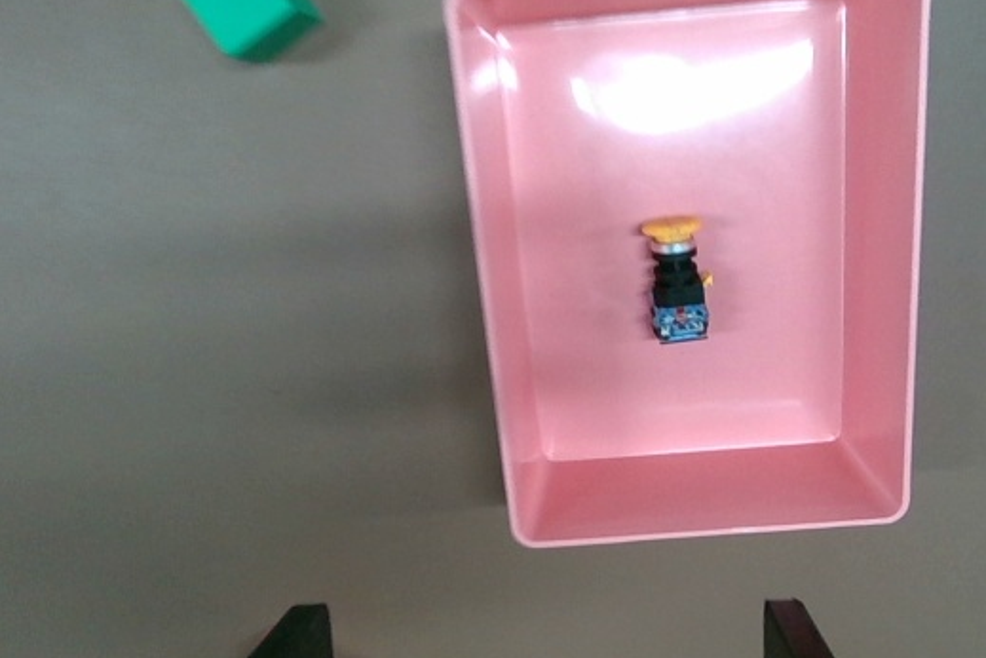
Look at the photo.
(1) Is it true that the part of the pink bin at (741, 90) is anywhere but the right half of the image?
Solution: no
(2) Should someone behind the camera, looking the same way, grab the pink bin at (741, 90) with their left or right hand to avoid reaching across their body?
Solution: right
